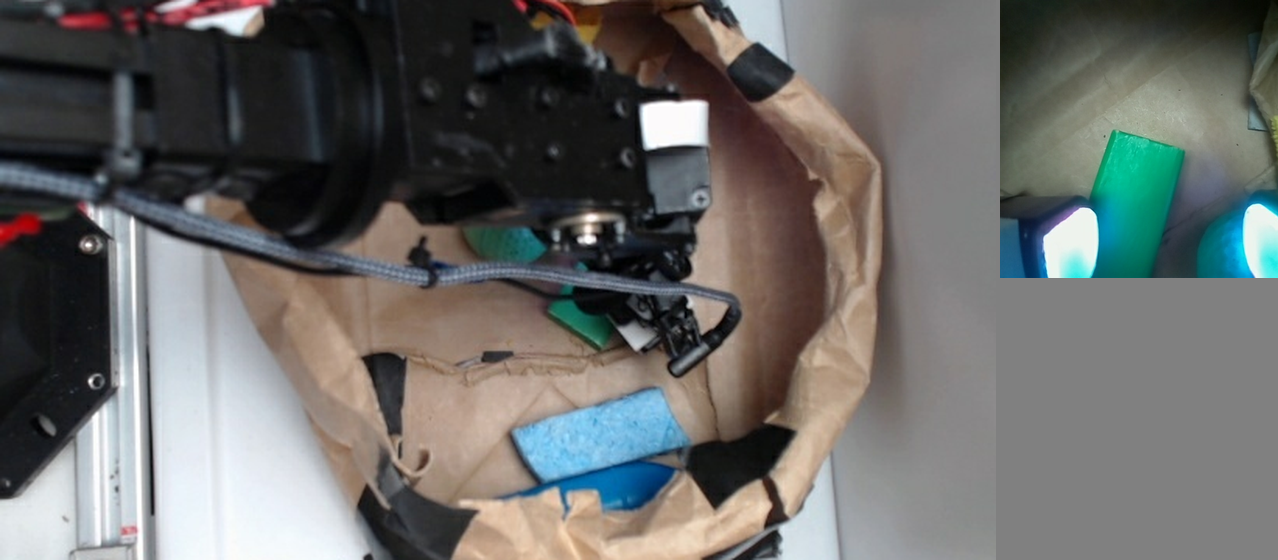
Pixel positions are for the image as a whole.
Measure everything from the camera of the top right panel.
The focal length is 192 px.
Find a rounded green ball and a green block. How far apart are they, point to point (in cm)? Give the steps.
Rounded green ball: at (1223, 255), depth: about 7.3 cm
Green block: at (1136, 197), depth: about 7.1 cm
Difference in the image plane: about 4.1 cm
Depth difference = 7.3 - 7.1 = 0.2 cm
Total distance = sqrt(difference in the image plane^2 + depth difference^2) = sqrt(4.1^2 + 0.2^2) = 4.1 cm
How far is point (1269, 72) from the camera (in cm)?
8.1
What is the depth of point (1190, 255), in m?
0.080
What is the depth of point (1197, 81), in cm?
8.7
